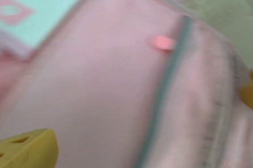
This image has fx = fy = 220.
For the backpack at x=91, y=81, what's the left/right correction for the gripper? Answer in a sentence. To be in line with the backpack at x=91, y=81, the fingertips should slide 0.053 meters left.
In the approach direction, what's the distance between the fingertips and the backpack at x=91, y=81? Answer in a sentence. Along the gripper's pointing direction, the backpack at x=91, y=81 lies ahead of the fingertips by 0.075 meters.
